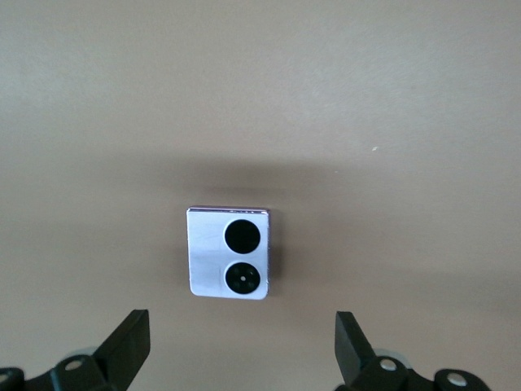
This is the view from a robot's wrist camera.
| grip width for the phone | 7.3 centimeters. |
